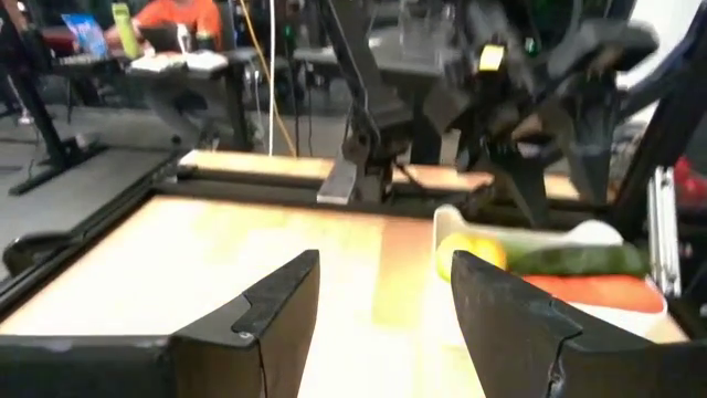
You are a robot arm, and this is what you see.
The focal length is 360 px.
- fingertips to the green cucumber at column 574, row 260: 11.5 inches
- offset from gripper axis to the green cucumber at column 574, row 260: right 7.5 inches, then down 4.2 inches
